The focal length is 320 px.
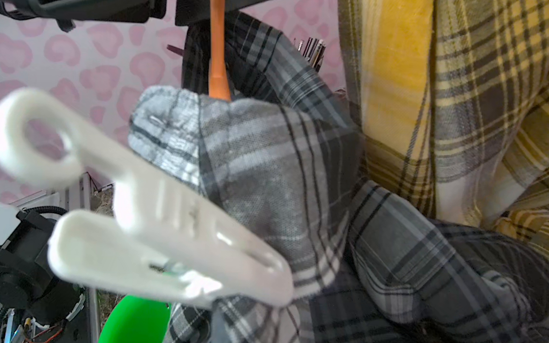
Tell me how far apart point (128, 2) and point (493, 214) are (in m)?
0.38

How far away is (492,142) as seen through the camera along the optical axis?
235 mm

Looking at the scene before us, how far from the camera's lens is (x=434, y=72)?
21.5cm

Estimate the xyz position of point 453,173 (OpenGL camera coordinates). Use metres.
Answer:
(0.124, -0.001, -0.245)

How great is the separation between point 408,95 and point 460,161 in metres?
0.06

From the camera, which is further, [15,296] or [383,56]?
[15,296]

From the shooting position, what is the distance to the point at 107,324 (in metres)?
0.31

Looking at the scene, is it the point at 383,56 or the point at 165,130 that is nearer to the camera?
the point at 165,130

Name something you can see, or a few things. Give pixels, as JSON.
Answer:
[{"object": "white clothespin", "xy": [147, 207]}]

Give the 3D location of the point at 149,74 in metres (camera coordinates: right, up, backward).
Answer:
(-0.264, 0.191, -0.643)

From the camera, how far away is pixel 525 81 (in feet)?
0.72

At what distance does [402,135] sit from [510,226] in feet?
1.01

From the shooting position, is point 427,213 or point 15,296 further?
point 15,296

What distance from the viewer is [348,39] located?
24.1 centimetres

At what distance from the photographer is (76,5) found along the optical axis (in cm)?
10.7

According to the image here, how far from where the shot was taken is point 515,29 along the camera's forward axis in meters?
0.20

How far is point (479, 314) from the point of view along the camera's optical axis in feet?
0.63

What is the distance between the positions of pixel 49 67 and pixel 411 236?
0.64 meters
